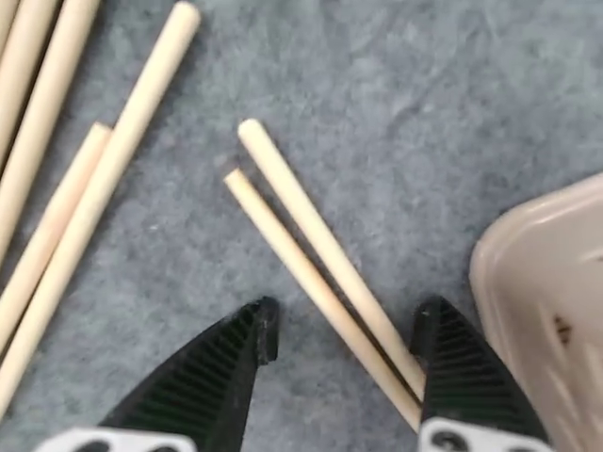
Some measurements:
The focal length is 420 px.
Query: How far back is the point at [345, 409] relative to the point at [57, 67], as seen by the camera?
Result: 4.5 cm
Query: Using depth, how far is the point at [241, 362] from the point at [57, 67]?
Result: 7.5 cm
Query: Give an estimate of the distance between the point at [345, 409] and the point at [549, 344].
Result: 6.7 cm
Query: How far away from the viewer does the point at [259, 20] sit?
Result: 9.2 cm
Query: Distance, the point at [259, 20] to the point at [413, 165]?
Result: 4.9 cm
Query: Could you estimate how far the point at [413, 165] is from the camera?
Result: 10.7 cm
